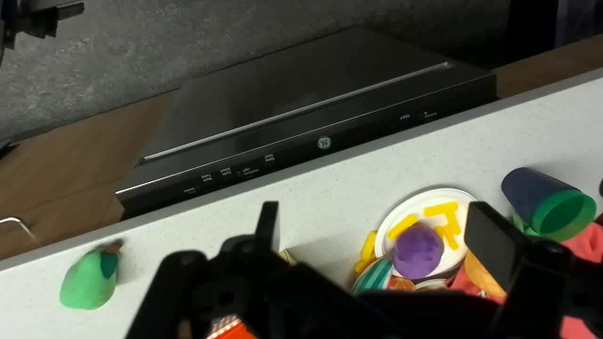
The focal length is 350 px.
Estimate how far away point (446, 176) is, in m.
0.513
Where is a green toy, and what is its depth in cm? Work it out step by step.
Pixel: (88, 283)
Endpoints: (85, 308), (92, 250)
Apparent size = √((92 − 85)² + (308 − 250)²) = 58 px
Real size ≈ 7.4 cm
Distance = focal length × real size / apparent size = 350 × 7.4 / 58 = 44.7 cm
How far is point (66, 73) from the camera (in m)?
1.167
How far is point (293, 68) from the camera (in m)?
0.874
